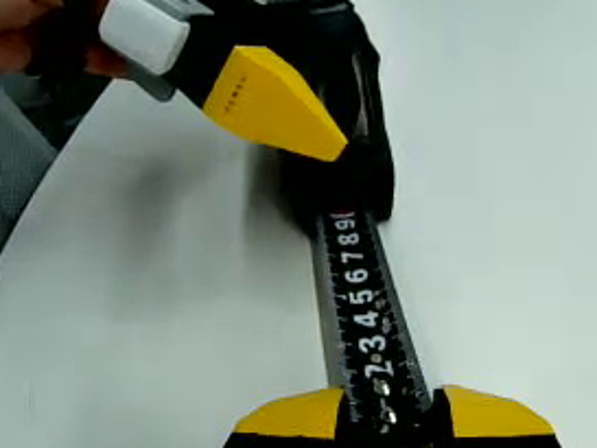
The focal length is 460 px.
Prompt: How far from the point at (193, 154) is the point at (291, 361) in m?
Response: 0.174 m

Prompt: quick check: the point at (401, 75) or the point at (576, 442) closer to cam?
Response: the point at (576, 442)

Prompt: The point at (521, 291) is how far from the camera in m?
Response: 0.153 m

Prompt: How much distance separates the camera from the point at (291, 361) in m?
Response: 0.157 m

Prompt: Which has more distance from the camera: the point at (193, 154) or the point at (246, 127)?
Response: the point at (193, 154)

